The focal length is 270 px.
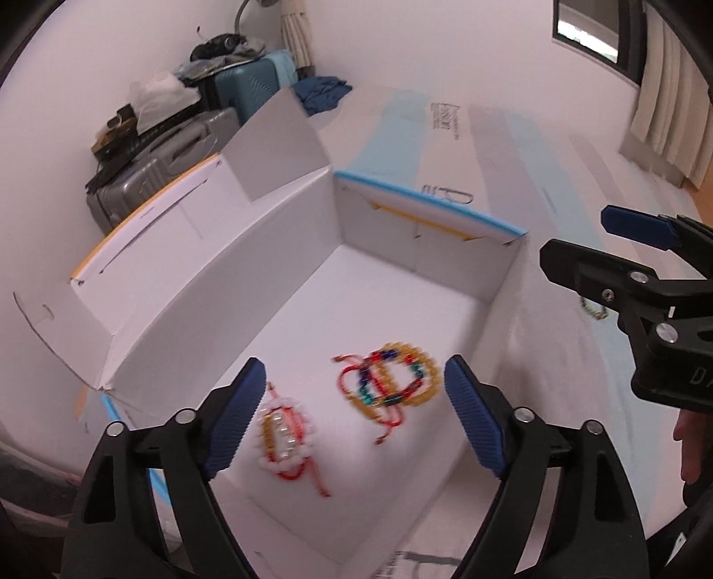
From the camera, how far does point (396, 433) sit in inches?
9.16

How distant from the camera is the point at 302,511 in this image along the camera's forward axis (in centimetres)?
18.9

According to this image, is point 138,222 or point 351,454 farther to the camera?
point 138,222

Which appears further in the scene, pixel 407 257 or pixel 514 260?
pixel 407 257

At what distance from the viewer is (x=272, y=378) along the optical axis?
0.899ft

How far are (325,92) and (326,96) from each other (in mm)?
20

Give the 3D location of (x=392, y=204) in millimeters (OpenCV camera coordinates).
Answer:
(42, -97, 290)

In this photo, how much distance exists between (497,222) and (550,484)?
282mm

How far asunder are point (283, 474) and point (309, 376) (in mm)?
107

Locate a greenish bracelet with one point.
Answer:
[591, 311]

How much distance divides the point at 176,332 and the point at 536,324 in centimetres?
40.4

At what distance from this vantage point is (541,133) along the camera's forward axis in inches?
28.02

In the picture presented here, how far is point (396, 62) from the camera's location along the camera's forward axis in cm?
78.7

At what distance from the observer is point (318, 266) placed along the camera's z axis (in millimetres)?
363

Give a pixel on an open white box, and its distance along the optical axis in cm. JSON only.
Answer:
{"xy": [187, 303], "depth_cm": 20.8}

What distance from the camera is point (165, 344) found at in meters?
0.197

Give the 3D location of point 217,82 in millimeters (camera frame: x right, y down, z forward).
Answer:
(-409, -627, 559)

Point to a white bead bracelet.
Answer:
(284, 434)

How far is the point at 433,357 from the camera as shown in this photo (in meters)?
0.278

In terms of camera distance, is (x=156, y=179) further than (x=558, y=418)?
Yes
